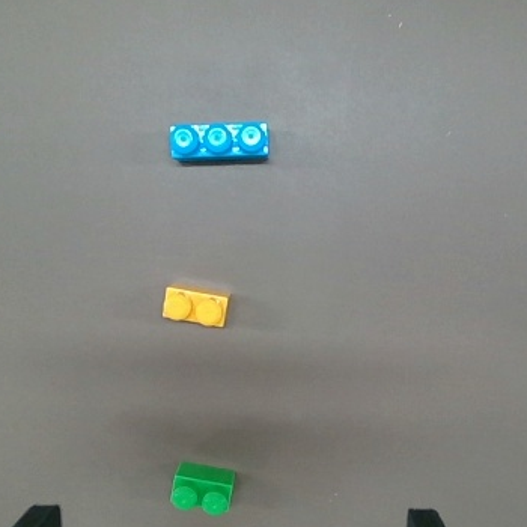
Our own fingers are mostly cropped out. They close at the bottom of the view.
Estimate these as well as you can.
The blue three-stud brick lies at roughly 0.55 metres from the camera.
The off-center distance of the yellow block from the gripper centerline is 0.07 metres left.
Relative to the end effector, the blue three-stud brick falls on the left.
